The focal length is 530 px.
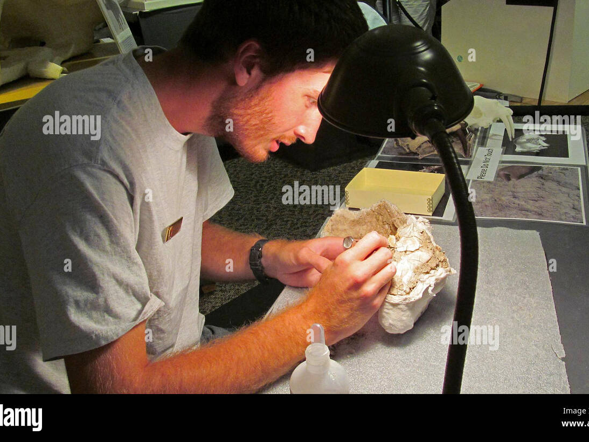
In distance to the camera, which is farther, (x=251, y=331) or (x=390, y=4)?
(x=390, y=4)

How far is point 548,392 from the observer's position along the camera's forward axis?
905mm

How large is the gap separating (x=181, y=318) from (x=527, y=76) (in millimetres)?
1578

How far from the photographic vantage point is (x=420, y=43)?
2.14ft

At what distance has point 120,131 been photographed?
3.03 feet

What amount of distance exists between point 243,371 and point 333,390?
0.22 m

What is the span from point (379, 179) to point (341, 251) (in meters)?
0.44

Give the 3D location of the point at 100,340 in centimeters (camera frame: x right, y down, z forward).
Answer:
(-31, 19, 85)

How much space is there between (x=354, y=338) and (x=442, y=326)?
7.5 inches

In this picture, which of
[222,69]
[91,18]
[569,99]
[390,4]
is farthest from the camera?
[390,4]

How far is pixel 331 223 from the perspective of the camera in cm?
133

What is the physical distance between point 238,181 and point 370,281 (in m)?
2.56

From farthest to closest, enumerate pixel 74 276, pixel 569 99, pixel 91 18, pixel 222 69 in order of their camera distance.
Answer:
pixel 91 18, pixel 569 99, pixel 222 69, pixel 74 276

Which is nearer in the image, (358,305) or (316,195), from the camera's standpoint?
(358,305)

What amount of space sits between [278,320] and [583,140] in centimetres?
137

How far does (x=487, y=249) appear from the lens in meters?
1.30

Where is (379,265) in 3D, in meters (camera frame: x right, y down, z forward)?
(0.17, 0.09, 1.03)

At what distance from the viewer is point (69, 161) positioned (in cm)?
84

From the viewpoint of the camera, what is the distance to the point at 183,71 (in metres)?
1.03

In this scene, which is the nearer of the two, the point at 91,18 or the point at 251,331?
the point at 251,331

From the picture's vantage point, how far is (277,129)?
1.14 meters

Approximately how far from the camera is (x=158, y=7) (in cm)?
314

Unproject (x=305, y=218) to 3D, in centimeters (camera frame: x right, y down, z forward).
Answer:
(7, -1, 302)
